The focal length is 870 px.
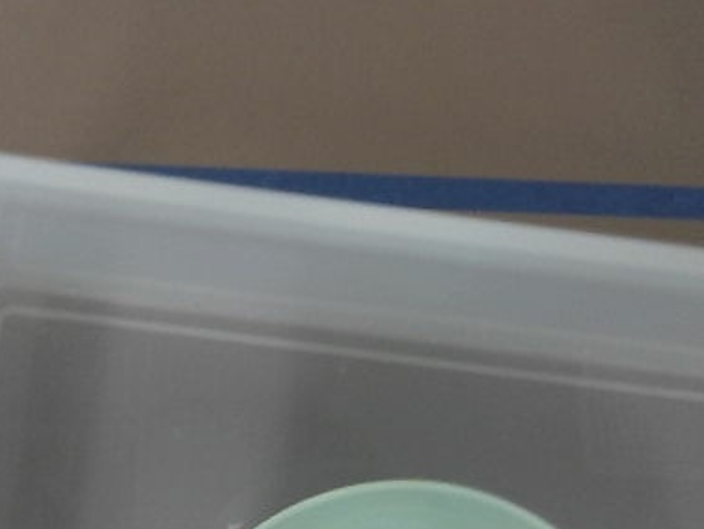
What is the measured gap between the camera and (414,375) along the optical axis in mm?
250

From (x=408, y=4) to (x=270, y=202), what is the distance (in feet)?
0.47

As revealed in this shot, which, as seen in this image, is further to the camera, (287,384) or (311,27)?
(311,27)

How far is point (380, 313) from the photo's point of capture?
24.2 centimetres

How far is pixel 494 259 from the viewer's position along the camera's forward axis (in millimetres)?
161

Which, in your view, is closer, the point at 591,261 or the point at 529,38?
the point at 591,261

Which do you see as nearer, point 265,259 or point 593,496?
point 265,259

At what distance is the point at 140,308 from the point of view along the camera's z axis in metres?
0.24

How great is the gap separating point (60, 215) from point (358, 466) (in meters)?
0.12

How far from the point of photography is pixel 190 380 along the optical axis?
24.2 cm

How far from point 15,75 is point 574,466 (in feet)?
0.65

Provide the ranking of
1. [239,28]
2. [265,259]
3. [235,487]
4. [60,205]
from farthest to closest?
[239,28] → [235,487] → [265,259] → [60,205]

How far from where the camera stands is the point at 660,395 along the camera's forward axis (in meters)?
0.26

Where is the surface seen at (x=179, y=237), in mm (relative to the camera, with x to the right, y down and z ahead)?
(-33, -5, 166)

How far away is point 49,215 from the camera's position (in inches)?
6.24

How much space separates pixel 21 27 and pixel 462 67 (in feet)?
0.44

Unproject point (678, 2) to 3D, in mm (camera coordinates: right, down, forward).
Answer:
(101, -82, 282)

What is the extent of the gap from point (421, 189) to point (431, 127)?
19 millimetres

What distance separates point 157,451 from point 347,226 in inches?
4.67

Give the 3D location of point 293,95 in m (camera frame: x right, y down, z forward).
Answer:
(-0.018, -0.051, 0.261)

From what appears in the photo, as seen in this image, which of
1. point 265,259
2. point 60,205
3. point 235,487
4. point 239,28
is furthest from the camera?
point 239,28

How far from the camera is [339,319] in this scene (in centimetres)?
24.9

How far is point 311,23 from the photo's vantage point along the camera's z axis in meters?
0.27
